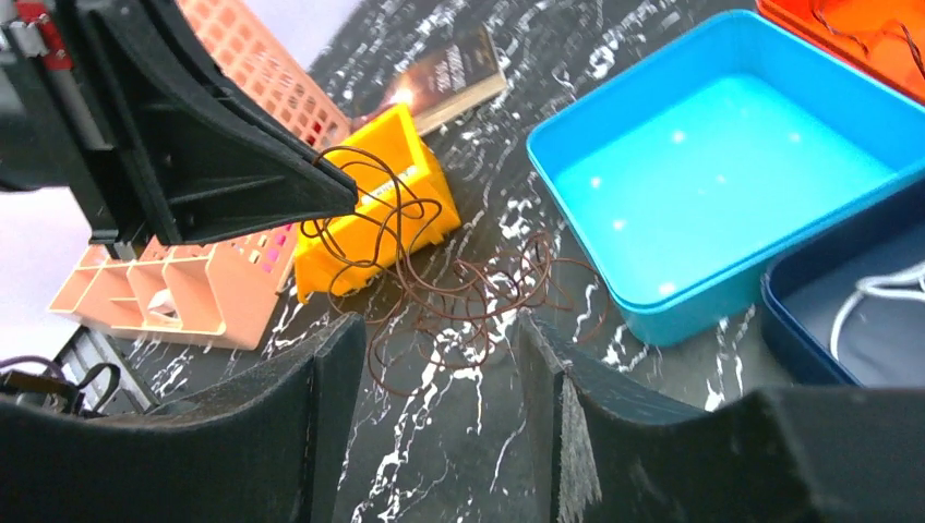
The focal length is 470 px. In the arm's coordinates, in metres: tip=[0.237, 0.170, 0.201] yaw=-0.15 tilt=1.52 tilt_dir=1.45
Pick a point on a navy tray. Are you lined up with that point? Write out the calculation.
Navy tray: at (868, 245)
Spot straight below the gripper: (601, 458)
Gap right in the picture ≈ 0.173 m
Gap up in the picture ≈ 0.089 m
Picture right, in the arm's axes = (cos(yaw), sin(yaw)) = (cos(-0.15), sin(-0.15)) = (0.989, -0.149)
Picture up, in the arm's axes = (-sin(yaw), cos(yaw)) = (0.149, 0.989)
Move = gap right · picture right + gap up · picture up = 0.173 · (0.989, -0.149) + 0.089 · (0.149, 0.989) = (0.184, 0.062) m
Goal = tip + move = (0.237, 0.170) + (0.184, 0.062) = (0.421, 0.232) m
Length of the move = √(0.184² + 0.062²) = 0.194 m
Lined up (within 0.02 m)? 0.194 ≥ 0.02, so no
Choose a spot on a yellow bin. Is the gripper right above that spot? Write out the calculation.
Yellow bin: at (386, 138)
Spot straight below the gripper: (601, 458)
Gap right in the picture ≈ -0.139 m
Gap up in the picture ≈ 0.309 m
Picture right, in the arm's axes = (cos(yaw), sin(yaw)) = (cos(-0.15), sin(-0.15)) = (0.989, -0.149)
Picture up, in the arm's axes = (-sin(yaw), cos(yaw)) = (0.149, 0.989)
Move = gap right · picture right + gap up · picture up = -0.139 · (0.989, -0.149) + 0.309 · (0.149, 0.989) = (-0.091, 0.326) m
Goal = tip + move = (0.237, 0.170) + (-0.091, 0.326) = (0.146, 0.496) m
Length of the move = √((-0.091)² + 0.326²) = 0.338 m
Lined up (within 0.02 m)? 0.338 ≥ 0.02, so no
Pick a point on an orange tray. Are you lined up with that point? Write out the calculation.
Orange tray: at (855, 22)
Spot straight below the gripper: (601, 458)
Gap right in the picture ≈ 0.246 m
Gap up in the picture ≈ 0.277 m
Picture right, in the arm's axes = (cos(yaw), sin(yaw)) = (cos(-0.15), sin(-0.15)) = (0.989, -0.149)
Picture up, in the arm's axes = (-sin(yaw), cos(yaw)) = (0.149, 0.989)
Move = gap right · picture right + gap up · picture up = 0.246 · (0.989, -0.149) + 0.277 · (0.149, 0.989) = (0.285, 0.237) m
Goal = tip + move = (0.237, 0.170) + (0.285, 0.237) = (0.522, 0.407) m
Length of the move = √(0.285² + 0.237²) = 0.371 m
Lined up (within 0.02 m)? 0.371 ≥ 0.02, so no
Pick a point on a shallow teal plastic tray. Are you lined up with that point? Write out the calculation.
Shallow teal plastic tray: at (740, 142)
Spot straight below the gripper: (601, 458)
Gap right in the picture ≈ 0.143 m
Gap up in the picture ≈ 0.203 m
Picture right, in the arm's axes = (cos(yaw), sin(yaw)) = (cos(-0.15), sin(-0.15)) = (0.989, -0.149)
Picture up, in the arm's axes = (-sin(yaw), cos(yaw)) = (0.149, 0.989)
Move = gap right · picture right + gap up · picture up = 0.143 · (0.989, -0.149) + 0.203 · (0.149, 0.989) = (0.172, 0.179) m
Goal = tip + move = (0.237, 0.170) + (0.172, 0.179) = (0.409, 0.349) m
Length of the move = √(0.172² + 0.179²) = 0.248 m
Lined up (within 0.02 m)? 0.248 ≥ 0.02, so no
